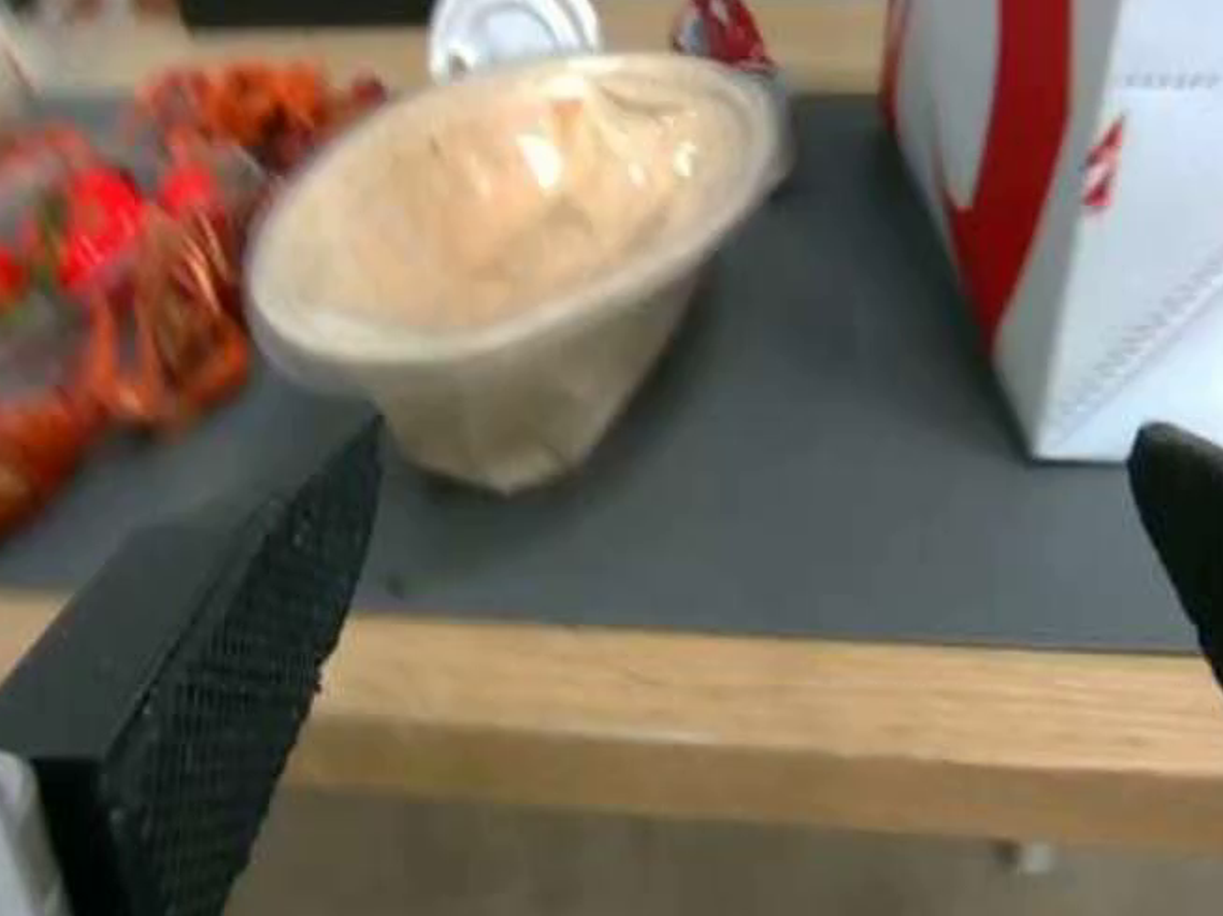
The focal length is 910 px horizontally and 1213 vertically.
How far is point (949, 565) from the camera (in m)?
0.26
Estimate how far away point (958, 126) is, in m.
0.35
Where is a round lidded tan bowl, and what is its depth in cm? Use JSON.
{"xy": [503, 240], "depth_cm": 35.0}
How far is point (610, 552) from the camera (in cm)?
27.4
